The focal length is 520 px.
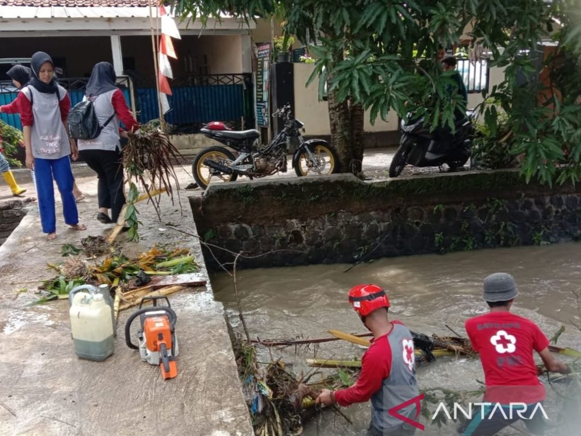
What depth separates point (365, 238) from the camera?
6978 mm

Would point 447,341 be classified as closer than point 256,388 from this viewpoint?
No

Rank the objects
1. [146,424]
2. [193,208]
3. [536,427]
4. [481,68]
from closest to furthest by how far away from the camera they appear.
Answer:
[146,424] → [536,427] → [193,208] → [481,68]

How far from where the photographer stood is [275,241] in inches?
268

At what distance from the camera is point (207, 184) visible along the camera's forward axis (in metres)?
7.34

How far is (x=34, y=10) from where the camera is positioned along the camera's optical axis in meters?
10.5

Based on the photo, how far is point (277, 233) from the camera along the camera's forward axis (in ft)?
22.3

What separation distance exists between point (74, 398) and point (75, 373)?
26 cm

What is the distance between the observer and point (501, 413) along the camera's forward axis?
2.65 metres

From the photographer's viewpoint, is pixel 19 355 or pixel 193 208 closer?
pixel 19 355

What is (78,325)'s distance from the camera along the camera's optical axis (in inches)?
114

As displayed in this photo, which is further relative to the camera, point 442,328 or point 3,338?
point 442,328

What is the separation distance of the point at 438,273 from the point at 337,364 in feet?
9.48

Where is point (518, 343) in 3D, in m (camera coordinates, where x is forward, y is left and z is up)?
(2.62, -1.13, -0.62)

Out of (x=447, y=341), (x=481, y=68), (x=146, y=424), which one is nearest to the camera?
(x=146, y=424)

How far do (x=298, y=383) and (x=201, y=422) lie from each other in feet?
3.50

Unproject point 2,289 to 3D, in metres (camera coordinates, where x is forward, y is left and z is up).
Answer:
(3.93, 2.17, -0.54)

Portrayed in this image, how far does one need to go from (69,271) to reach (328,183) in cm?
353

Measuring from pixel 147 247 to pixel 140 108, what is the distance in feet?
23.7

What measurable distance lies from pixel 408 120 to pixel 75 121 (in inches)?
122

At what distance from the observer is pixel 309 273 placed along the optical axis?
260 inches

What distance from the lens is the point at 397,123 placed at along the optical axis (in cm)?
1209

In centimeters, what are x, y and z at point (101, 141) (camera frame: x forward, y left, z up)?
(511, 185, 75)
